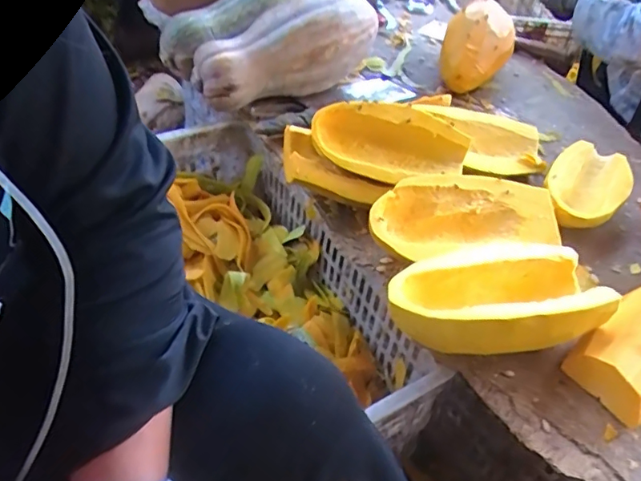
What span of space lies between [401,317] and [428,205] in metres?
0.182

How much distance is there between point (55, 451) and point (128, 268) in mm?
510

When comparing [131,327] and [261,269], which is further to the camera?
[261,269]

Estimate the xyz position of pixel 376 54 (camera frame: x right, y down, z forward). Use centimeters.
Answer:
(10.0, -33.3, 95.8)

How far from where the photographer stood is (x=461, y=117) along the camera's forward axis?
782 millimetres

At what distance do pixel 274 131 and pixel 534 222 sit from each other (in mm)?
361

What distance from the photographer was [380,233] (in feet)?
1.904

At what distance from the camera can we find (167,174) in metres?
0.368

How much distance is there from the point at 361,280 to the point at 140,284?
374 mm

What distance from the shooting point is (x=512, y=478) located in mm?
669

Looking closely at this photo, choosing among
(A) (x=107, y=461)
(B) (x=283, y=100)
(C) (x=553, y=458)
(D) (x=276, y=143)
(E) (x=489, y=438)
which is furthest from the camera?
(B) (x=283, y=100)

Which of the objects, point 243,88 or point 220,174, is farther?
point 220,174

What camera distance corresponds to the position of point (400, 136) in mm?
652

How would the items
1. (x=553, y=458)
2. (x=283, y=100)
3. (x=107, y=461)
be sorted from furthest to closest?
1. (x=283, y=100)
2. (x=553, y=458)
3. (x=107, y=461)

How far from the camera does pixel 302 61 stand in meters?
0.770

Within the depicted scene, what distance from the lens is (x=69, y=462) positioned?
2.338ft

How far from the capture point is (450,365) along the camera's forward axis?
535mm

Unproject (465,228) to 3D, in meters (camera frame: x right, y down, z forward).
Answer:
(0.172, -0.014, 0.631)

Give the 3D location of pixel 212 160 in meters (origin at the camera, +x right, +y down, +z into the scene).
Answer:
(-0.169, -0.126, 0.851)

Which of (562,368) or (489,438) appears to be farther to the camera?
(489,438)

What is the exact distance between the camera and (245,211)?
826mm

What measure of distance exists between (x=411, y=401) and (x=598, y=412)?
0.178 m

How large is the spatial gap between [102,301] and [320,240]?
0.431m
